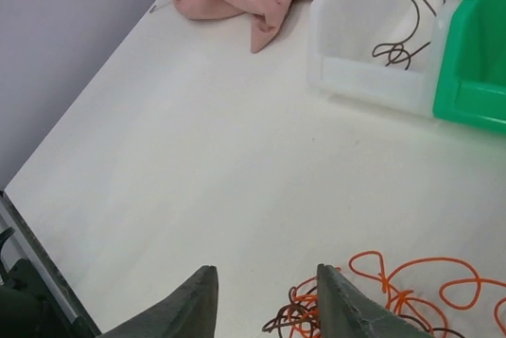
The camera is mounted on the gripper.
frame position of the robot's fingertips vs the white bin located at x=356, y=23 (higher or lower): lower
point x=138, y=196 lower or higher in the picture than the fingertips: higher
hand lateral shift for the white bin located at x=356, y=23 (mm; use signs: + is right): 78
